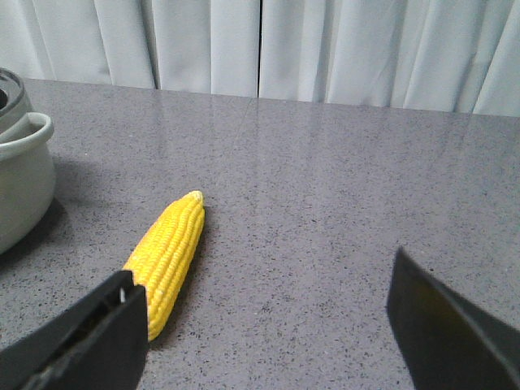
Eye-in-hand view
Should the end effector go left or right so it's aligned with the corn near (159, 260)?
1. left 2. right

1. left

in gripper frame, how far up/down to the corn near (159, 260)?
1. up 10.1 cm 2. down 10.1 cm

2. down 10.1 cm

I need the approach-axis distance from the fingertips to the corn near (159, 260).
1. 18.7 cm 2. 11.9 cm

1. 18.7 cm

